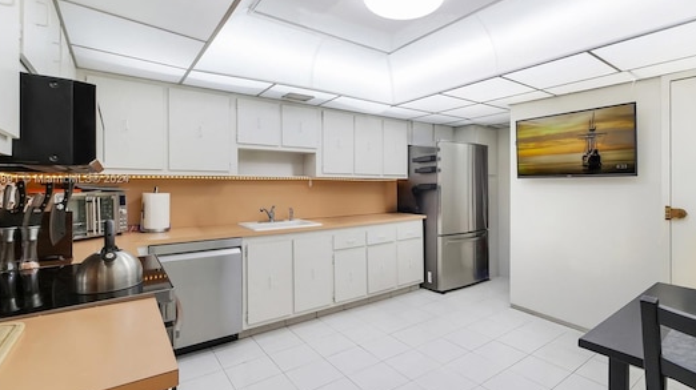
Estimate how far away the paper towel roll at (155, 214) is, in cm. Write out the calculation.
Edges: (155, 191), (155, 232)
Real size ≈ 34.8 cm
Size in pixels = 232 − 191 = 41 px
Focal length ≈ 340 px
Distance from the camera = focal length × real size ÷ size in pixels = 340 × 34.8 ÷ 41 = 288.6 cm
